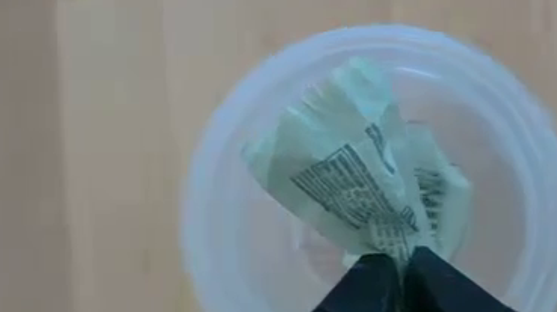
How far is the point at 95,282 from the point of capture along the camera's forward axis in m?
0.207

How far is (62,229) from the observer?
0.214 meters

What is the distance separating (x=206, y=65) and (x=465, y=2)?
0.349 ft

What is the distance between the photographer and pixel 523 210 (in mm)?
127

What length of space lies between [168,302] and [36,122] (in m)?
0.096

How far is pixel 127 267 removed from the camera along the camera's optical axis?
0.204 meters

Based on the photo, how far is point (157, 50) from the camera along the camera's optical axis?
0.215 meters

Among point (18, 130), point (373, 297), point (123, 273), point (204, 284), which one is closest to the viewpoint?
point (373, 297)

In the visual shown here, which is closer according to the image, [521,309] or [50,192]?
[521,309]

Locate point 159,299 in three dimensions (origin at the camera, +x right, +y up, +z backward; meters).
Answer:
(-0.046, -0.057, -0.199)

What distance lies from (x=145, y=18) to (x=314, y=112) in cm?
13.1

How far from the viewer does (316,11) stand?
0.199 metres

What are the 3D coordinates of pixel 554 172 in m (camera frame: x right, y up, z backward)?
(0.074, -0.004, -0.122)

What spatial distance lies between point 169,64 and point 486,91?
0.131 metres

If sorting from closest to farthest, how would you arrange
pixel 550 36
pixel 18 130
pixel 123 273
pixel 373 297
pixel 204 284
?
pixel 373 297, pixel 204 284, pixel 550 36, pixel 123 273, pixel 18 130

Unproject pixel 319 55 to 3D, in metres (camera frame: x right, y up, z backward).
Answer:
(0.013, 0.030, -0.148)

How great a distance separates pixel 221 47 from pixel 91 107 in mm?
61

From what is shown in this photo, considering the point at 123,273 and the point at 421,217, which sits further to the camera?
the point at 123,273

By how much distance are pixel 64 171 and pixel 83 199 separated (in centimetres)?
1.5

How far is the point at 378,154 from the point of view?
0.355ft

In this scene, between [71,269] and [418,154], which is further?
[71,269]

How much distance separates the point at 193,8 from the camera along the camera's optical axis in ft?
0.702

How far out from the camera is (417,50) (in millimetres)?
143
